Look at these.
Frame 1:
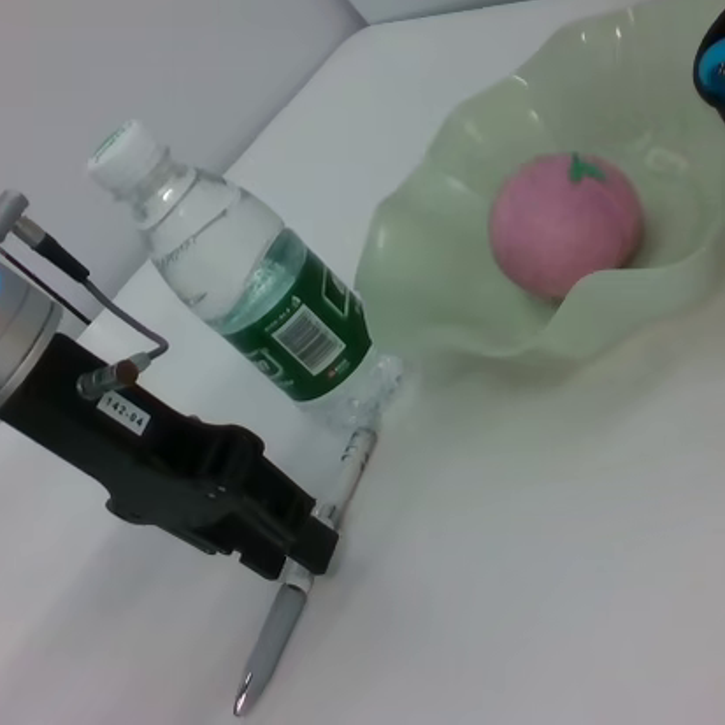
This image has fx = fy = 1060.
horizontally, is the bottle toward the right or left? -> left
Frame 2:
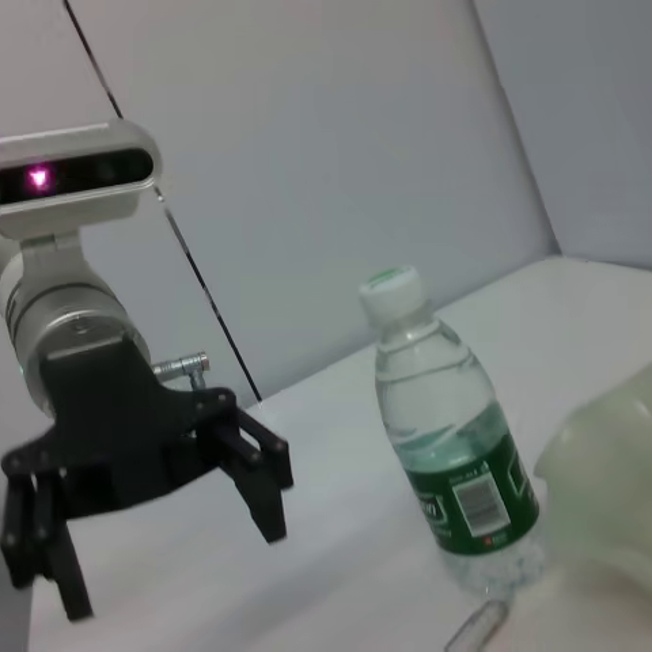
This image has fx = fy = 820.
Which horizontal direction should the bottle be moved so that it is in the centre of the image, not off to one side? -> left
